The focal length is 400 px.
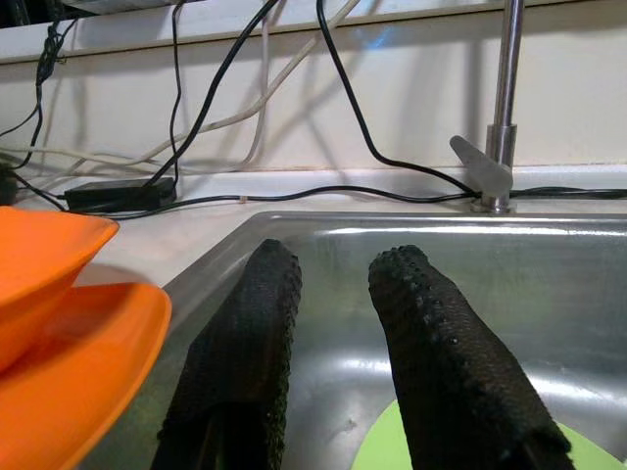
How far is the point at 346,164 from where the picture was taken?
0.50 metres

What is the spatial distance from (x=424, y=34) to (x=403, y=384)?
0.44 m

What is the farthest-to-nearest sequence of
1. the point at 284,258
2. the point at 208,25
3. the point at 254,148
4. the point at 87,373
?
the point at 254,148
the point at 208,25
the point at 87,373
the point at 284,258

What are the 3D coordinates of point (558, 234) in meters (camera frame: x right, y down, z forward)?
(0.232, 0.004, 0.366)

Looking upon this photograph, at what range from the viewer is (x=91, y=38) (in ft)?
1.62

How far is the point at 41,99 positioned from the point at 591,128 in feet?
2.38

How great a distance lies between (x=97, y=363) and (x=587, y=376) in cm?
43.4

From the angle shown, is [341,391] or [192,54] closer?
[341,391]

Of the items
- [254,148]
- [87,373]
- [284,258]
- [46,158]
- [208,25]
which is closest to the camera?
[284,258]

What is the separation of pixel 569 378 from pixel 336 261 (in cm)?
26.2

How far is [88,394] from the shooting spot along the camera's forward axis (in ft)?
0.55

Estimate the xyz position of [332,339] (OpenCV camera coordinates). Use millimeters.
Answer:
(20, 118, 421)

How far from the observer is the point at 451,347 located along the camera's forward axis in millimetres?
64

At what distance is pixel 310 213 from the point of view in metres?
0.44

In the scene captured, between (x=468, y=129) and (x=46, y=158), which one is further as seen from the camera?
(x=46, y=158)

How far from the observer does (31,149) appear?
22.82 inches

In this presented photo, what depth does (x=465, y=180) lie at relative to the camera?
454mm

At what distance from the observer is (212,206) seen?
0.51 m

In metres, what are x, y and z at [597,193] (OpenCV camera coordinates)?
(0.309, -0.040, 0.422)

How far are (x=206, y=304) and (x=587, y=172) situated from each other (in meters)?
0.43

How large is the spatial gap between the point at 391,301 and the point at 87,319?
192mm

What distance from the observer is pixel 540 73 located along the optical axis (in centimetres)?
41.3
